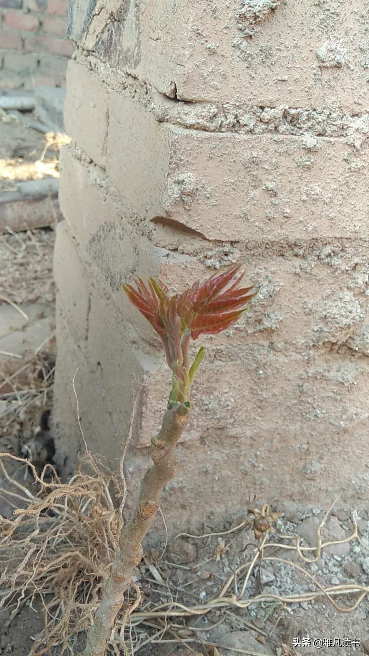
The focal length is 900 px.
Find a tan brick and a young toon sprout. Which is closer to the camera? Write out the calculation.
Tan brick: at (106, 236), depth ≈ 57.0 cm
Young toon sprout: at (190, 319), depth ≈ 39.1 cm
Comparison: 39.1 < 57.0
Answer: young toon sprout
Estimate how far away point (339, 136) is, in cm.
49.7
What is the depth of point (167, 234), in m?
0.499
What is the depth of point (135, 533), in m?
0.434
